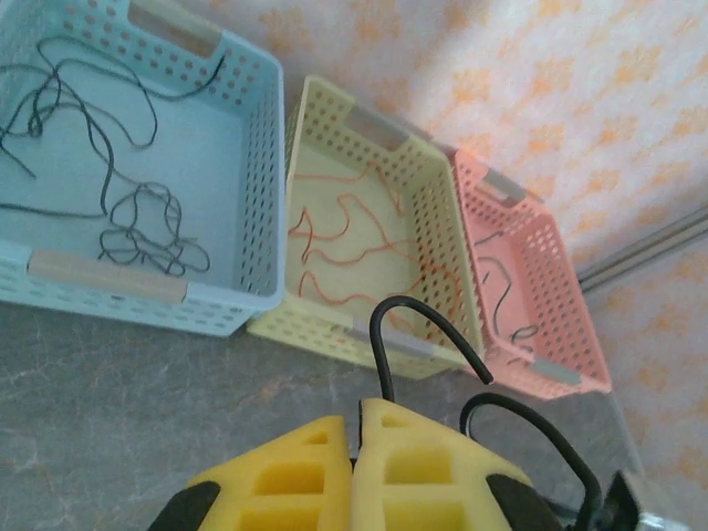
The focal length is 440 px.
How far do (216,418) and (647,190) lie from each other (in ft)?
2.291

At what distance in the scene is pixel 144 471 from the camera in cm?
27.4

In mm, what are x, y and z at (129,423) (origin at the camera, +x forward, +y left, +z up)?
(283, 143, -103)

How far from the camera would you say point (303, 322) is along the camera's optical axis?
342mm

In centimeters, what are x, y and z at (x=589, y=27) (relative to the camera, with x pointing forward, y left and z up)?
(46.3, -25.8, 25.7)

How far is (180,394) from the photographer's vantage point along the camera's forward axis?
0.310m

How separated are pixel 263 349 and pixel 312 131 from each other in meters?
0.278

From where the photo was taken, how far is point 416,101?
1.738 feet

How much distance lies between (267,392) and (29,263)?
191 mm

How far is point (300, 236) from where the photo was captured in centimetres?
45.0

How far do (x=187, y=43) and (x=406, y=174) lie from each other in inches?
11.57

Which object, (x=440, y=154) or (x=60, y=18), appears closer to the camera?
(x=60, y=18)

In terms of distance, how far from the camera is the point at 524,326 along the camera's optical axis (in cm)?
61.1

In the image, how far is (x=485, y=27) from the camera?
46.0cm

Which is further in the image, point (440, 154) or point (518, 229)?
point (518, 229)

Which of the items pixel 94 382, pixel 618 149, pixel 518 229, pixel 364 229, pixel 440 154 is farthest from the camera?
pixel 518 229

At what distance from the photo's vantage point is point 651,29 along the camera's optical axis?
467 mm
